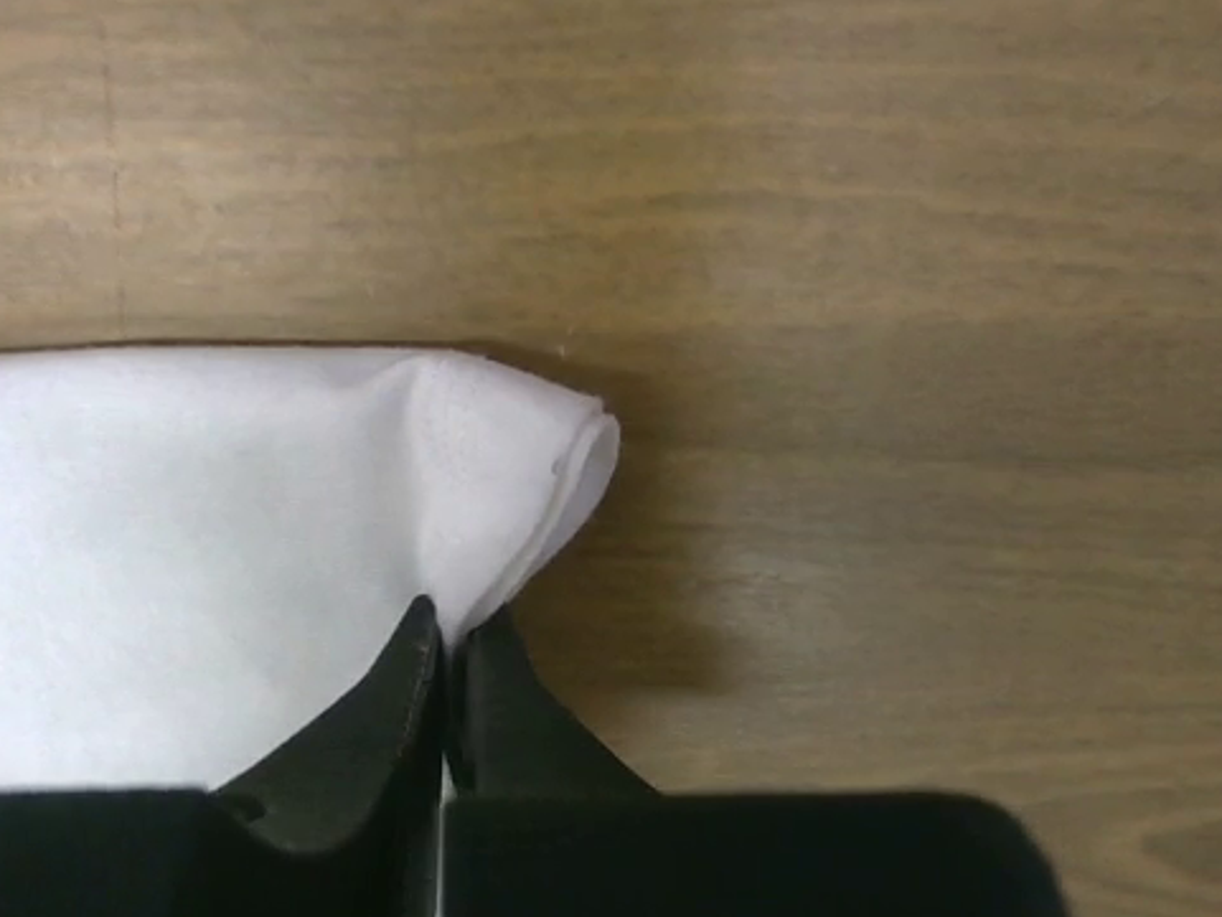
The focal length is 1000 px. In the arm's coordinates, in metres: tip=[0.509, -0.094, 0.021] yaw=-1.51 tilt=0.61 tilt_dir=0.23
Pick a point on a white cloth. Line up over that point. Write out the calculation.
White cloth: at (49, 570)
Going straight down, the gripper lands at: (460, 616)
Offset right in the picture ≈ -0.063 m
Offset up in the picture ≈ 0.007 m
Picture right, in the arm's axes = (cos(yaw), sin(yaw)) = (cos(-1.51), sin(-1.51)) = (0.061, -0.998)
Picture up, in the arm's axes = (-sin(yaw), cos(yaw)) = (0.998, 0.061)
Move = offset right × picture right + offset up × picture up = -0.063 × (0.061, -0.998) + 0.007 × (0.998, 0.061) = (0.003, 0.063) m
Goal = tip + move = (0.509, -0.094) + (0.003, 0.063) = (0.512, -0.031) m
Distance to move = √(0.003² + 0.063²) = 0.063 m
Lined up already (within 0.02 m)? 0.063 ≥ 0.02, so no
